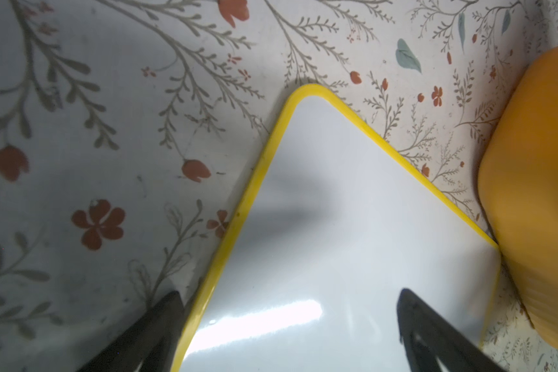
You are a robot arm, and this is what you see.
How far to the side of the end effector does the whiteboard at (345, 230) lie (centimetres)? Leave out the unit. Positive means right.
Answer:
+3.7
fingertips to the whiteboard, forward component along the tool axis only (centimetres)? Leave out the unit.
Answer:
4.7
